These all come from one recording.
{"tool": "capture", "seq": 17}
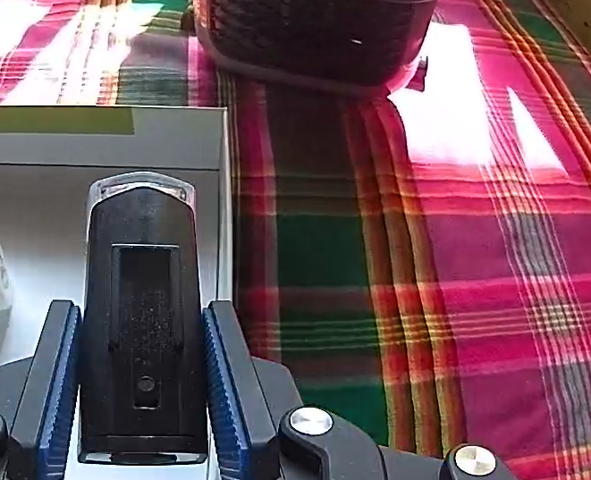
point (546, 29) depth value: 37.1 centimetres
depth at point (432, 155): 26.5 centimetres
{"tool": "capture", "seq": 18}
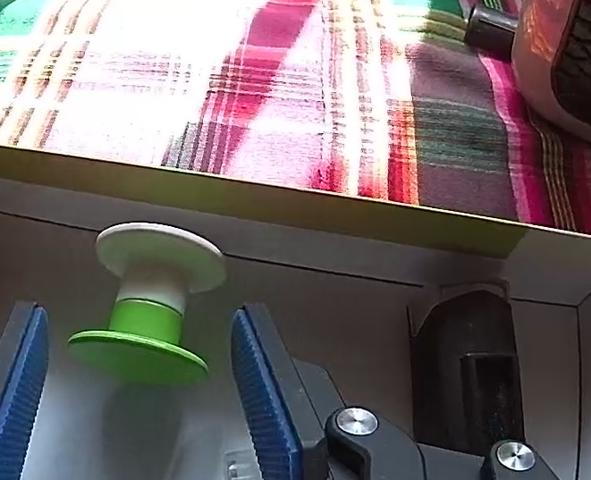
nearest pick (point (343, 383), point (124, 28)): Point (343, 383)
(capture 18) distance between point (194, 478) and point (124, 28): 17.8 centimetres
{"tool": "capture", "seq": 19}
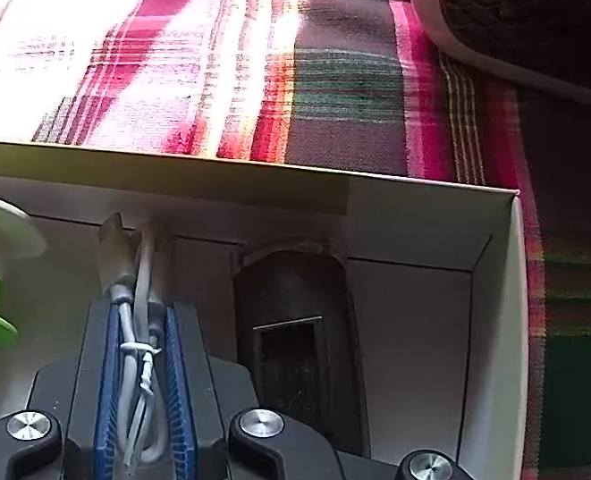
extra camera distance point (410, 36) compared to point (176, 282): 4.5 centimetres
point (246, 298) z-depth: 11.8 centimetres
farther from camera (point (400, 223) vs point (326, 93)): Point (326, 93)
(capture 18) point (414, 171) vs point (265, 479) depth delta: 9.3 centimetres
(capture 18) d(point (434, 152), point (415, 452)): 12.8 centimetres
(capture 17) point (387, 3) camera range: 22.4 centimetres
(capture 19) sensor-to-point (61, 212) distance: 14.5 centimetres
